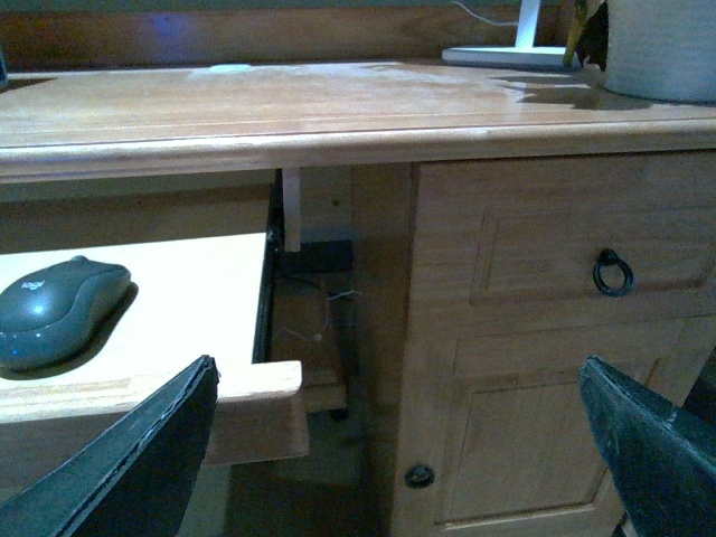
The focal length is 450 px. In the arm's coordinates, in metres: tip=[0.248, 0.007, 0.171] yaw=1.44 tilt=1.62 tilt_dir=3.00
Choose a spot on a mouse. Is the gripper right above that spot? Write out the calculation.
Mouse: pixel (53, 310)
Going straight down, the gripper lands at: (392, 427)
Gap right in the picture: about -0.168 m
Gap up in the picture: about 0.116 m
Picture right, in the arm's axes = (cos(yaw), sin(yaw)) = (cos(1.44), sin(1.44)) = (0.130, 0.991)
Picture up, in the arm's axes = (-sin(yaw), cos(yaw)) = (-0.991, 0.130)
Move = gap right * picture right + gap up * picture up = -0.168 * (0.130, 0.991) + 0.116 * (-0.991, 0.130) = (-0.137, -0.151) m
Target = tip + move = (0.248, 0.007) + (-0.137, -0.151) = (0.111, -0.144) m
Length of the move = sqrt((-0.137)^2 + (-0.151)^2) = 0.204 m
Lined up (within 0.02 m)? 0.204 >= 0.02, so no
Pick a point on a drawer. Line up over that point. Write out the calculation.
Drawer: pixel (512, 234)
Going straight down, the gripper lands at: (392, 427)
Gap right in the picture: about 0.133 m
Gap up in the picture: about 0.303 m
Picture right, in the arm's axes = (cos(yaw), sin(yaw)) = (cos(1.44), sin(1.44)) = (0.130, 0.991)
Picture up, in the arm's axes = (-sin(yaw), cos(yaw)) = (-0.991, 0.130)
Move = gap right * picture right + gap up * picture up = 0.133 * (0.130, 0.991) + 0.303 * (-0.991, 0.130) = (-0.283, 0.171) m
Target = tip + move = (0.248, 0.007) + (-0.283, 0.171) = (-0.035, 0.178) m
Length of the move = sqrt((-0.283)^2 + 0.171^2) = 0.331 m
Lined up already (within 0.02 m)? 0.331 >= 0.02, so no
